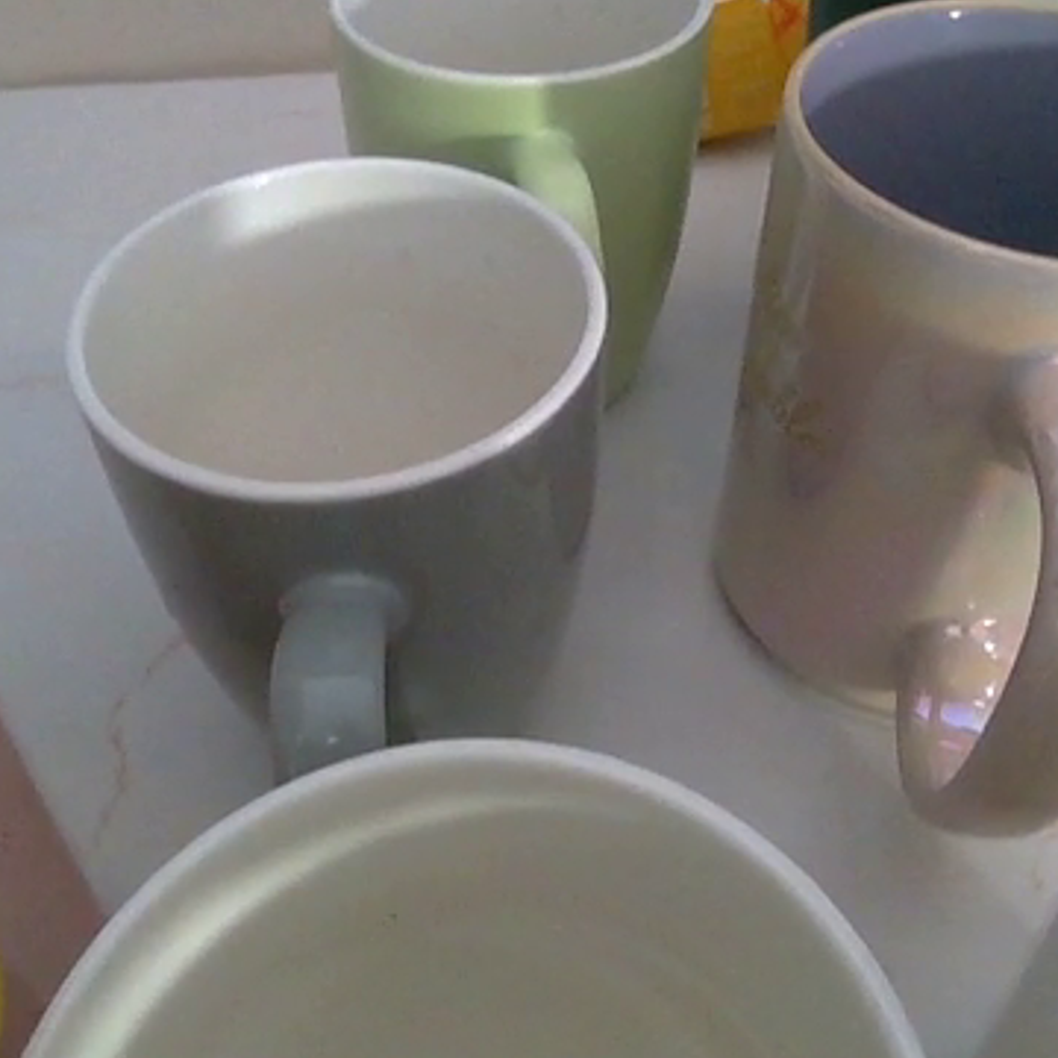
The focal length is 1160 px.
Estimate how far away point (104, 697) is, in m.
0.247
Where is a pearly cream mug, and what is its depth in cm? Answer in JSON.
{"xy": [1021, 339], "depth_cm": 16.4}
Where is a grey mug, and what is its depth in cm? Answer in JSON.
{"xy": [348, 439], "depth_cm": 21.5}
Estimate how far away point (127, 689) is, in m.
0.248
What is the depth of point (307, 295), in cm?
20.1
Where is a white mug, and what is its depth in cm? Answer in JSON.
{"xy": [495, 988], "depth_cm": 14.3}
